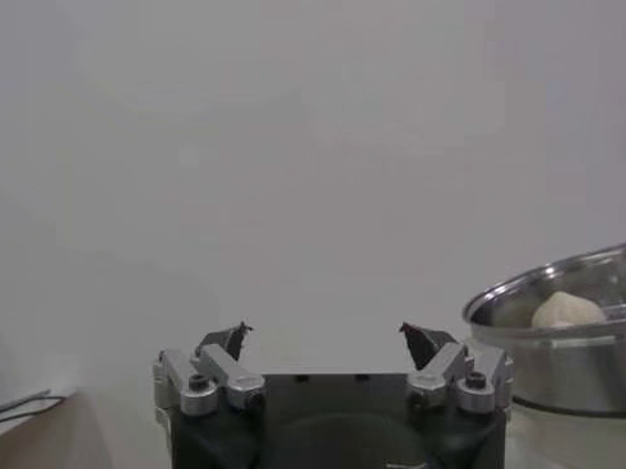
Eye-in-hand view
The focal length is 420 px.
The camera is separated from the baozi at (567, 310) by 0.468 m.
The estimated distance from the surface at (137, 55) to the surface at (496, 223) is 0.687 m.
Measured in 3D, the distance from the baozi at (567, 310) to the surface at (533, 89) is 0.430 m.
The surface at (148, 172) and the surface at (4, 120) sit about 0.281 m from each other.
